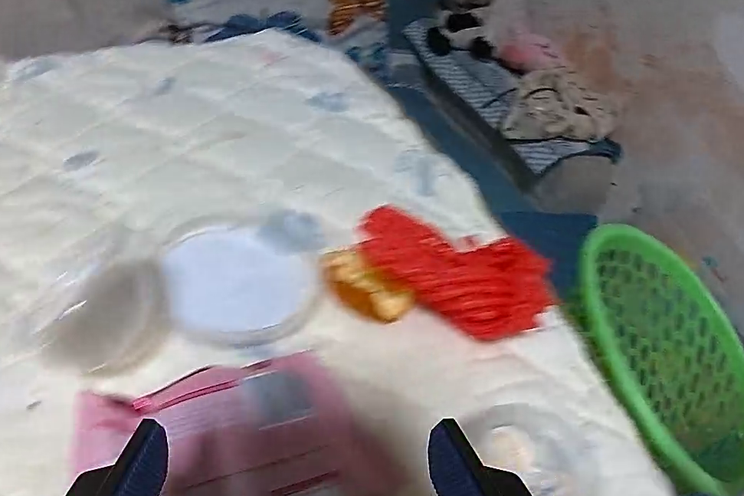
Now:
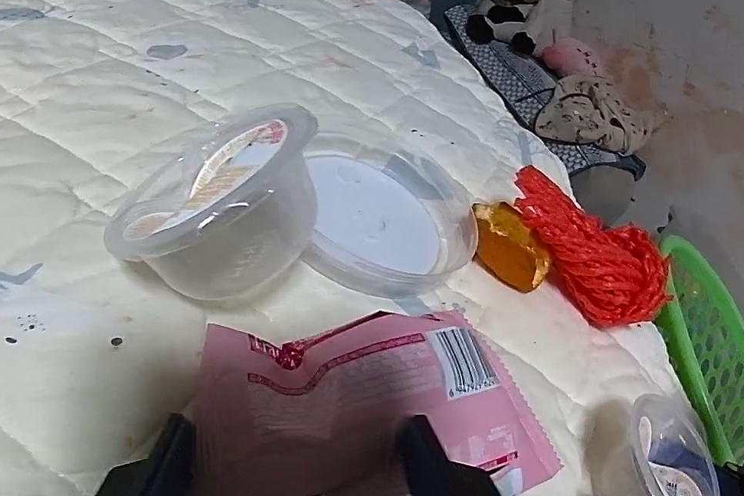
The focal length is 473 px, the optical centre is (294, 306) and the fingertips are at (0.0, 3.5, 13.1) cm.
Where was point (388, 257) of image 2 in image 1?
[242, 315]
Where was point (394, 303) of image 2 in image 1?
[245, 353]
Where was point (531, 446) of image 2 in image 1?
[349, 465]
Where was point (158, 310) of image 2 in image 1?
[59, 381]
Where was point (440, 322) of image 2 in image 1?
[264, 368]
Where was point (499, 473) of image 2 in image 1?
[305, 492]
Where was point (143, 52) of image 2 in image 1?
[63, 164]
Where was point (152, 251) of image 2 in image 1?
[42, 344]
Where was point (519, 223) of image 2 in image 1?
[369, 263]
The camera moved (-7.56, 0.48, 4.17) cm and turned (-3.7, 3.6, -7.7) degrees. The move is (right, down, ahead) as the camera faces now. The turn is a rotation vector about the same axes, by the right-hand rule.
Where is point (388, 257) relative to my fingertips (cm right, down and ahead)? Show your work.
In image 1: (242, 315)
Lens distortion: small
Corrected for the turn = (242, 315) rotated by (3.7, -3.6, 7.7) degrees = (213, 275)
Shift in x = 213 − 388 = -175 px
Pixels from centre = 213 − 294 = -81 px
Depth = (focal length × move right − pixels from centre × move ahead) ÷ shift = (473 × (-7.56) − (-81) × 4.17) ÷ (-175) = (-3575.88 − (-337.77)) ÷ (-175) = -3238.11 ÷ (-175) = 18.5 cm
Right of the camera = (x − centre x) × depth ÷ focal length = (388 − 294) × 18.5 ÷ 473 = 3.7 cm
Down from the camera = (y − centre y) × depth ÷ focal length = (257 − 306) × 18.5 ÷ 473 = -1.9 cm
Offset = (right, down, depth) − fingertips = (3.7, -1.9, 18.5) − (0.0, 3.5, 13.1) = (3.7, -5.4, 5.4) cm
Would the fingertips close on that exact spot? no
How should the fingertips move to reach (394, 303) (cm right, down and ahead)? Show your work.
In image 1: (245, 353)
Lens distortion: small
Corrected for the turn = (245, 353) rotated by (3.7, -3.6, 7.7) degrees = (211, 314)
Shift in x = 211 − 394 = -183 px
Pixels from centre = 211 − 294 = -83 px
Depth = (focal length × move right − pixels from centre × move ahead) ÷ shift = (473 × (-7.56) − (-83) × 4.17) ÷ (-183) = (-3575.88 − (-346.11)) ÷ (-183) = -3229.77 ÷ (-183) = 17.6 cm
Right of the camera = (x − centre x) × depth ÷ focal length = (394 − 294) × 17.6 ÷ 473 = 3.7 cm
Down from the camera = (y − centre y) × depth ÷ focal length = (303 − 306) × 17.6 ÷ 473 = -0.1 cm
Offset = (right, down, depth) − fingertips = (3.7, -0.1, 17.6) − (0.0, 3.5, 13.1) = (3.7, -3.6, 4.5) cm
Would the fingertips close on that exact spot? no
